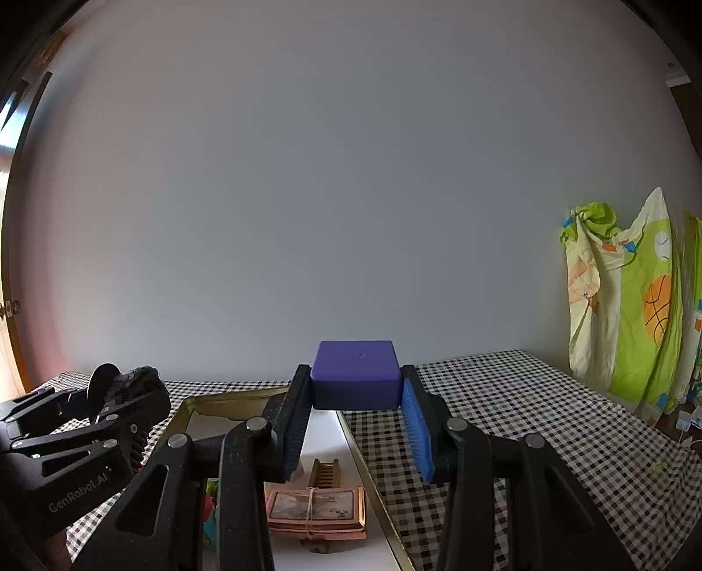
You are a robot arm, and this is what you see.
[INFO] camera depth of the spot at (374, 453): 26.4 cm
[INFO] farther-by the spot at (261, 375) vs the spot at (369, 388): 36.5 cm
[INFO] distance from the spot at (561, 325) to the spot at (354, 522): 61.9 cm
